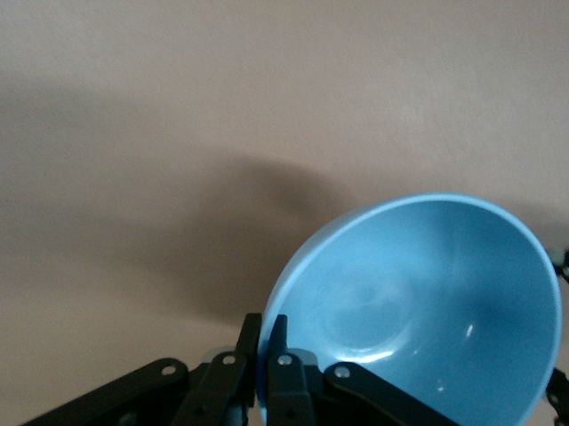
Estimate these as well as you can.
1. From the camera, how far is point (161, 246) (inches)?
10.1in.
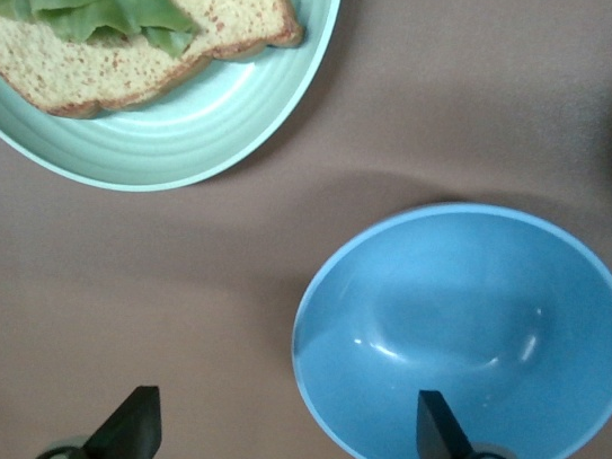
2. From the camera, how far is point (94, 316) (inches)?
10.7in.
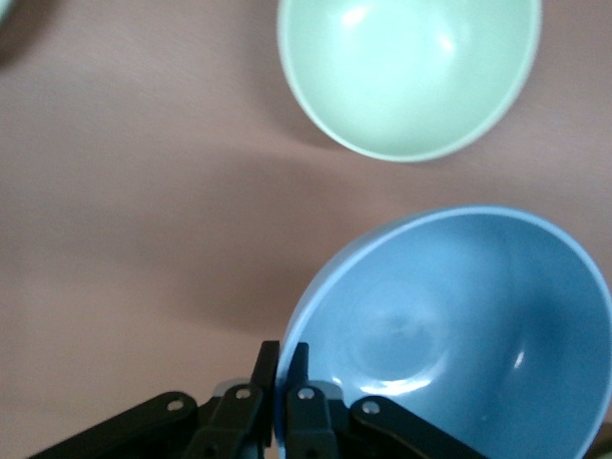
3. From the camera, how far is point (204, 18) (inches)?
9.9in.
